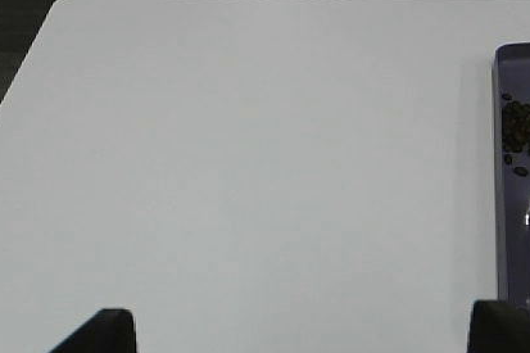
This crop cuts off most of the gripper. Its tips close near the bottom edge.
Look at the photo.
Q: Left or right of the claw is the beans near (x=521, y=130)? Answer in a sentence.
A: In the photo, the beans near (x=521, y=130) is found to the right of the gripper.
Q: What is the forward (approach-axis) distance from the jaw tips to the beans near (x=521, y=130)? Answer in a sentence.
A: To be level with the beans near (x=521, y=130), the gripper must still advance 0.398 meters.
